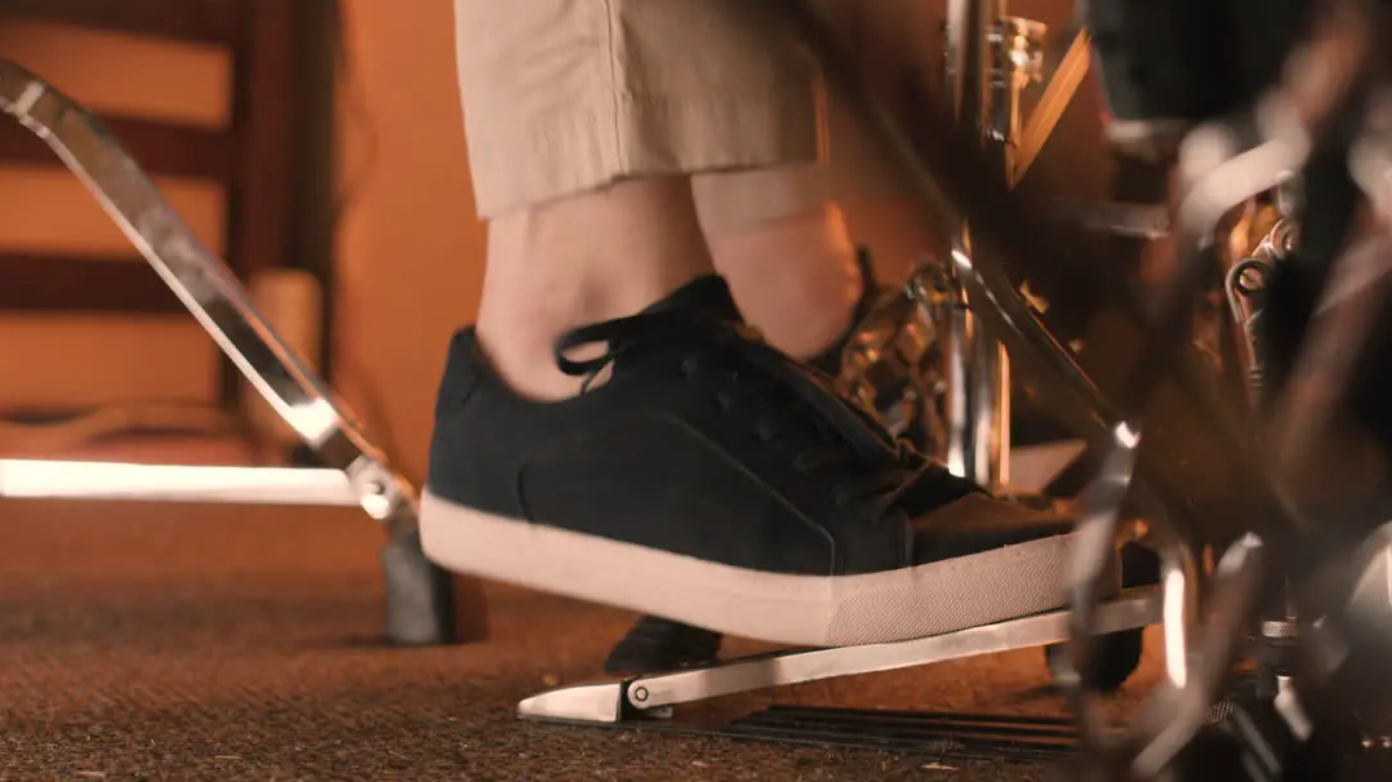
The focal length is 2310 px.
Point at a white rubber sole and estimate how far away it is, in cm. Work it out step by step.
Position in the image: (752, 589)
Endpoints: (425, 550), (1059, 604)
Apparent size = √((1059 − 425)² + (604 − 550)²) = 636 px
Real size ≈ 25.0 cm
Distance = focal length × real size ÷ apparent size = 2310 × 25.0 ÷ 636 = 90.8 cm
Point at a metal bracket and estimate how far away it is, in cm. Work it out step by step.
Position in the image: (822, 666)
Endpoints: (519, 711), (1159, 607)
Apparent size = √((1159 − 519)² + (711 − 607)²) = 648 px
Real size ≈ 25.5 cm
Distance = focal length × real size ÷ apparent size = 2310 × 25.5 ÷ 648 = 90.9 cm
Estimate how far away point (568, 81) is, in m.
1.019
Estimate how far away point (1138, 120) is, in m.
0.848
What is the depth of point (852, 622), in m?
0.887
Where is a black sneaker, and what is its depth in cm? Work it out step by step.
Position in the image: (724, 494)
Endpoints: (436, 430), (1066, 569)
Apparent size = √((1066 − 436)² + (569 − 430)²) = 645 px
Real size ≈ 26.0 cm
Distance = focal length × real size ÷ apparent size = 2310 × 26.0 ÷ 645 = 93.1 cm
